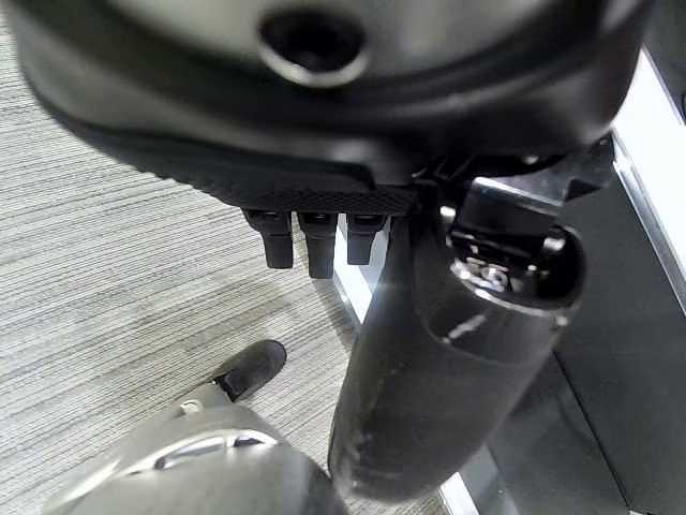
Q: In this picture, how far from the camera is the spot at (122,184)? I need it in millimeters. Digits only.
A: 501
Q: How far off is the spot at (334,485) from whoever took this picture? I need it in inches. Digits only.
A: 4.9
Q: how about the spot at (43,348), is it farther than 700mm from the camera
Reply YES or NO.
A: NO.
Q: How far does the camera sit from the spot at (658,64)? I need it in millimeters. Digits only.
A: 220
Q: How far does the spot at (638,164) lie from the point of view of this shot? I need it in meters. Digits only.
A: 0.194
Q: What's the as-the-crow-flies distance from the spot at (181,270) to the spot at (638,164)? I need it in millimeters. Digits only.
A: 550
